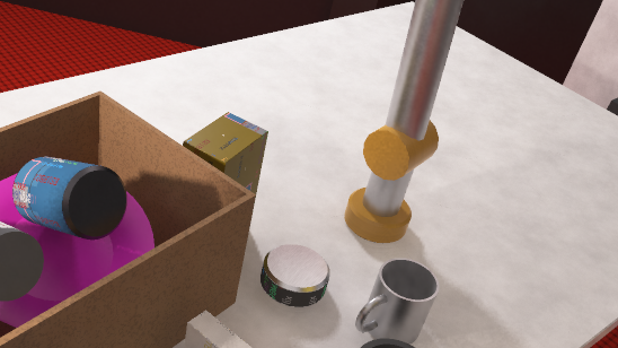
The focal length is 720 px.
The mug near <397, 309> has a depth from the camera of 0.833m.
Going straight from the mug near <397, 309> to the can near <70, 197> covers 0.392m.
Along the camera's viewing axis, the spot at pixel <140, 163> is 0.872m out.
